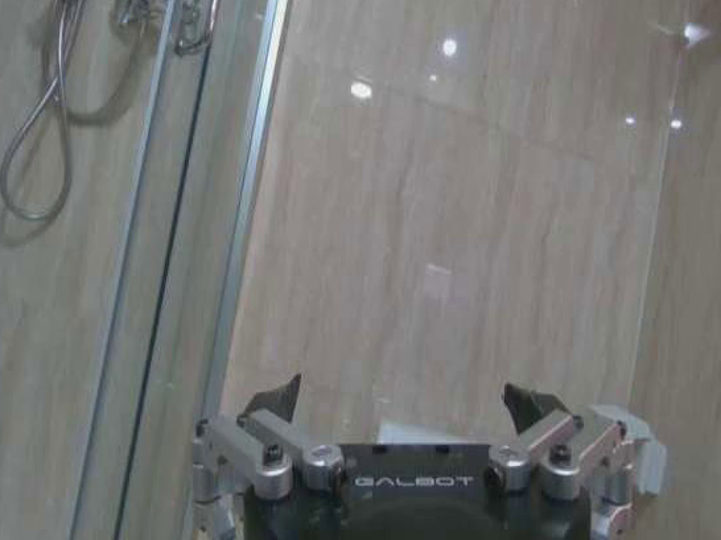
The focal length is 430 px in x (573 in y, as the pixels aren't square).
Prompt: depth from camera for the spot at pixel column 104, row 78
(Unit: centimetres) Tell me briefly.
Response: Depth: 105.7 cm.

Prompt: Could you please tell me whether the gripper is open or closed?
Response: It is open.

Prompt: If I drew a straight line from the spot at pixel column 526, row 292 to the shower hose at column 42, row 111, how long would it be? (Unit: centimetres) Tell me briefly.
Response: Around 121.7 cm, point to point.

Prompt: What depth would a depth sensor at the camera report for the spot at pixel column 658, row 147? (Unit: centimetres) Tell me briefly.
Response: About 108.5 cm.

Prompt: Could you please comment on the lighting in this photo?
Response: The scene is somewhat dim, with several bright spots of light reflecting off the shiny surface.

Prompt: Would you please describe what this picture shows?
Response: A robot gripper labelled GALBOT is in front of a glossy, beige, wood-grain-like surface, with metal-edged strips and a flexible metallic hose on the left.

Prompt: In this picture, how far from the camera is the shower hose at column 42, row 111? (Unit: centimetres) Tell me briefly.
Response: Roughly 105.4 cm.

